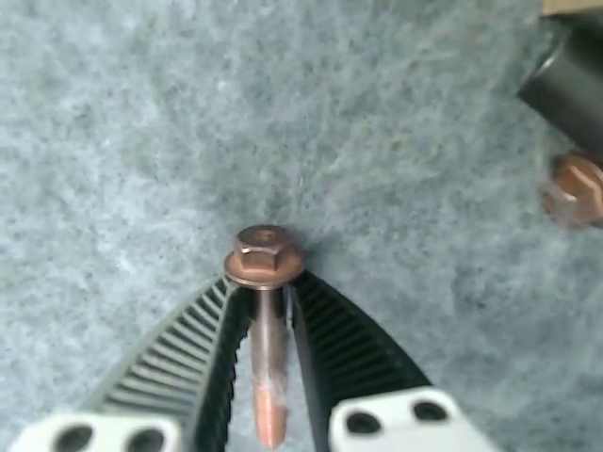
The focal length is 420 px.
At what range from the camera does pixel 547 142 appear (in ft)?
0.374

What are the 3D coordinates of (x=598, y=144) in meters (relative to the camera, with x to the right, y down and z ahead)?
(0.069, -0.019, 0.098)

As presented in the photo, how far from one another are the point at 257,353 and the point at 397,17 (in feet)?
0.322

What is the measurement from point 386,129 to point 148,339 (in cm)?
8.0

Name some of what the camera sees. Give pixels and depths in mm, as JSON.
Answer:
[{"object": "dark sleeve", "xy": [569, 86], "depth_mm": 94}, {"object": "copper bolt", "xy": [265, 330], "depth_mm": 120}]

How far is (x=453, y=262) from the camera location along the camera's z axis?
0.128 meters

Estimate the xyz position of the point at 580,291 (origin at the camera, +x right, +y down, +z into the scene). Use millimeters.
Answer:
(86, 19, 130)

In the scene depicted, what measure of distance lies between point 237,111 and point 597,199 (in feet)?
0.305

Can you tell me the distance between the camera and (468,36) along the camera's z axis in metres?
0.106

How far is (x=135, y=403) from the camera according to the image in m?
0.080

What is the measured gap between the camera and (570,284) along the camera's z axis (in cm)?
12.9

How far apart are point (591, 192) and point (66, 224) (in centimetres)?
14.4

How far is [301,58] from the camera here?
0.361 feet

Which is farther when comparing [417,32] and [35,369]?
[35,369]

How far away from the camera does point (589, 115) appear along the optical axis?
0.309 feet

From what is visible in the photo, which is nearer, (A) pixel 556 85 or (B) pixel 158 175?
(A) pixel 556 85

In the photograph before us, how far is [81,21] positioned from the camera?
0.356 feet
